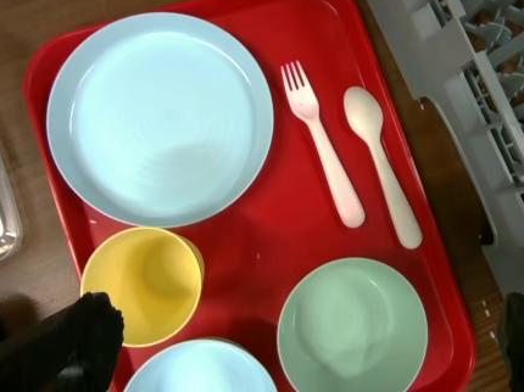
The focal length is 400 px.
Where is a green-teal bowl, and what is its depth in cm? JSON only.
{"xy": [352, 325], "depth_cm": 34.7}
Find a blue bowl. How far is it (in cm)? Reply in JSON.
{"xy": [200, 368], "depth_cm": 32.9}
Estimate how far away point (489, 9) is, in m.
0.385
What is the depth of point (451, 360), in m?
0.355
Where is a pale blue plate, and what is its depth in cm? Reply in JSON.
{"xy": [160, 118], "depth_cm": 34.7}
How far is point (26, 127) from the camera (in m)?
0.340
